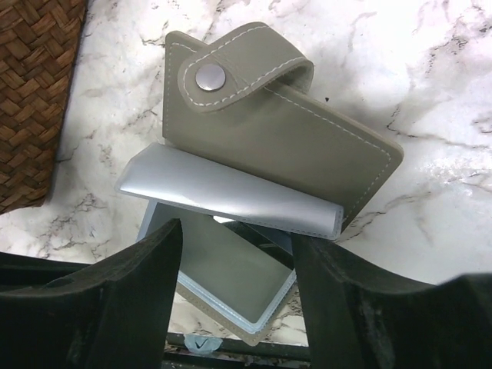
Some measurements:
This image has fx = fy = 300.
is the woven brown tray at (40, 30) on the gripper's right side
no
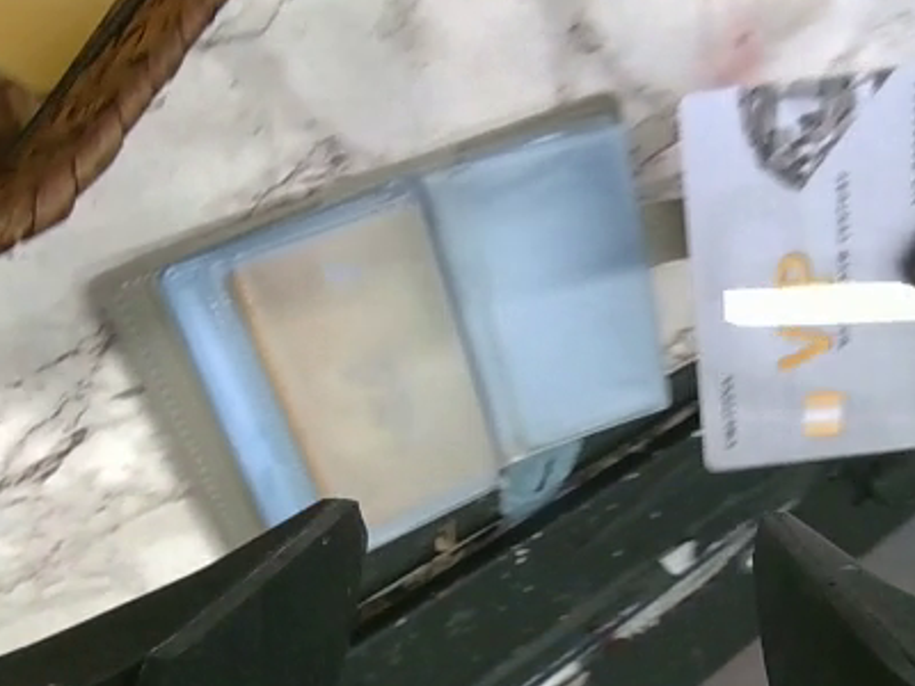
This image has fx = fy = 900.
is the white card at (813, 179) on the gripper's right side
yes
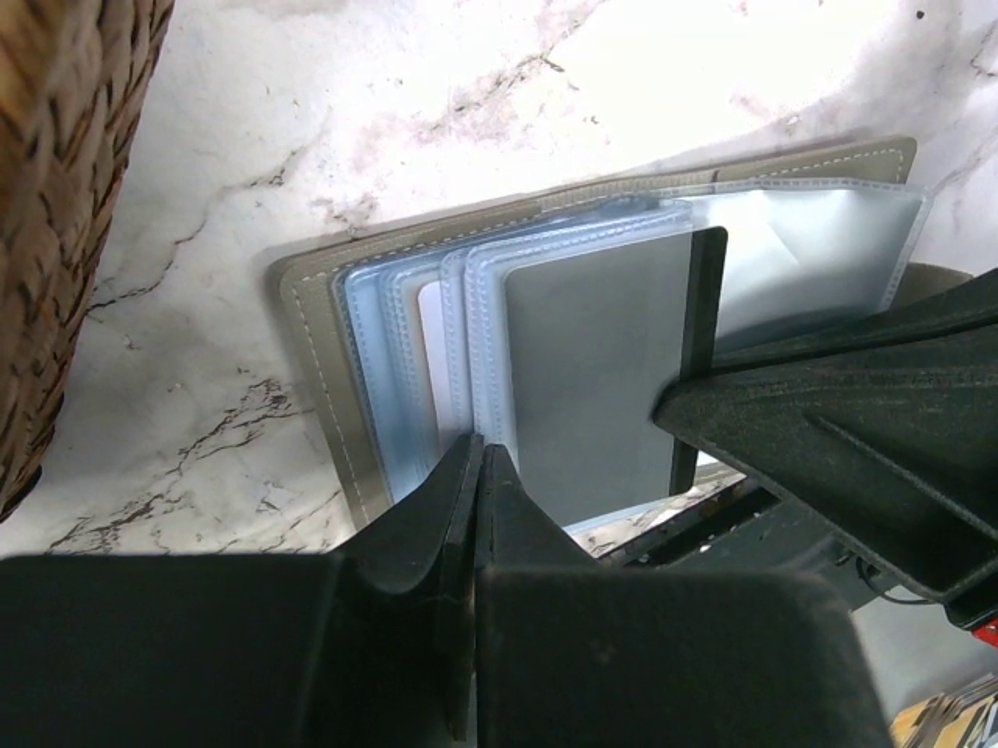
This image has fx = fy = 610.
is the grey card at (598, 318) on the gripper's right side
yes
